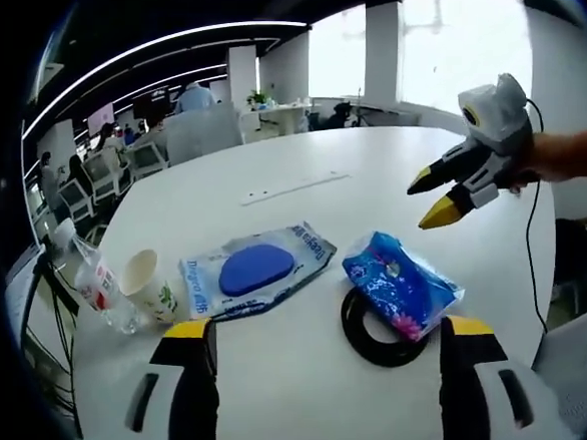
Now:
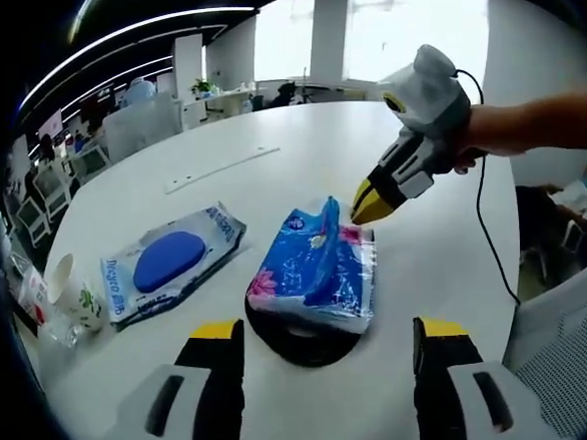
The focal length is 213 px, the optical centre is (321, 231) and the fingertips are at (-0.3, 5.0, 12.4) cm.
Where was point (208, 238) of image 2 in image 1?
[297, 254]
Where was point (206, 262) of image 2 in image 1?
[298, 275]
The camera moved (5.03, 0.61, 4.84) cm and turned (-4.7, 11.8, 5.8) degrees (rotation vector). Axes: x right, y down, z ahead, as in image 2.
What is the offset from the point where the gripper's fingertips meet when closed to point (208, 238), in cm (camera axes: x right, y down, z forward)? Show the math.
Same point in image 1: (297, 254)
Lens distortion: too large to triangulate
Estimated depth ≈ 24.6 cm
Right of the camera ≈ -14.5 cm
Down from the camera ≈ 0.8 cm
Offset = (right, down, depth) − fingertips = (-14.5, 0.8, 24.6) − (-0.3, 5.0, 12.4) = (-14.2, -4.2, 12.2) cm
Between the fingers? no
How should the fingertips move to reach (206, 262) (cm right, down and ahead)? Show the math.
Same point in image 1: (298, 275)
Lens distortion: too large to triangulate
Estimated depth ≈ 21.6 cm
Right of the camera ≈ -13.1 cm
Down from the camera ≈ 3.5 cm
Offset = (right, down, depth) − fingertips = (-13.1, 3.5, 21.6) − (-0.3, 5.0, 12.4) = (-12.8, -1.5, 9.2) cm
Between the fingers? no
